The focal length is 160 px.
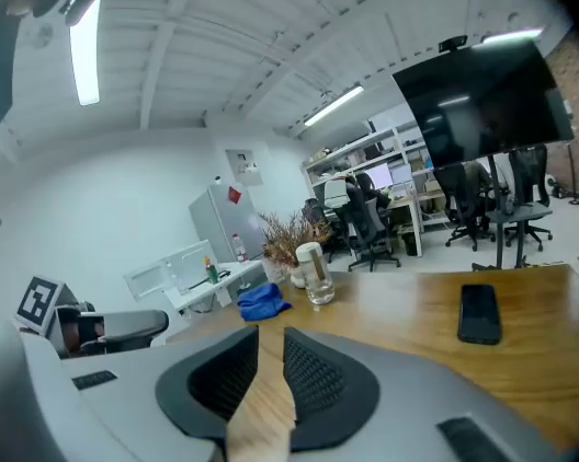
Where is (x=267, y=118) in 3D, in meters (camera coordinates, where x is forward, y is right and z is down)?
(2.938, -0.401, -2.206)

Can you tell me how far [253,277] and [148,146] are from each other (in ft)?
6.84

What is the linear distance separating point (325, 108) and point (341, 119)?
3.373 ft

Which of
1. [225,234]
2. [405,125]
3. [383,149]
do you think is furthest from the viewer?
[383,149]

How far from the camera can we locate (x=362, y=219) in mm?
1814

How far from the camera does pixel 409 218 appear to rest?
258.1 cm

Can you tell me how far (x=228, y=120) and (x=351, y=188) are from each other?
210.9 cm

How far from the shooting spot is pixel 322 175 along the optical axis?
3.49 metres

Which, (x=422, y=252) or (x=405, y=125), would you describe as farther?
(x=405, y=125)

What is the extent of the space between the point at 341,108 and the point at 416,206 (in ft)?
8.11

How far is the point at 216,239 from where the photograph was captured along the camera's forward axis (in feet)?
5.29

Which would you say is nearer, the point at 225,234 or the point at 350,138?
the point at 225,234

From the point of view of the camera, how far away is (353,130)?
344.5 centimetres

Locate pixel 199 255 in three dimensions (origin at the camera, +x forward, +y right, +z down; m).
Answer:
(1.006, -0.603, 0.159)

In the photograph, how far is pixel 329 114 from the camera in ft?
10.85

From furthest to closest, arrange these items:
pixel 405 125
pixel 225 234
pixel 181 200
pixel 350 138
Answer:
pixel 350 138 > pixel 405 125 > pixel 181 200 > pixel 225 234

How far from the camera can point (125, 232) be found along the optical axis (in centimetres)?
127.1

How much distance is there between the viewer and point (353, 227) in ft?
6.12

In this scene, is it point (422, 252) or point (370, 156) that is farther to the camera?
point (370, 156)

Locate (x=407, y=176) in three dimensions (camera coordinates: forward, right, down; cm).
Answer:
(208.4, 166.6, -78.6)

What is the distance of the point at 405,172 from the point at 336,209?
124.5 cm

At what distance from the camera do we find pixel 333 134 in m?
3.66

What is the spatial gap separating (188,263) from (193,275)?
0.09m
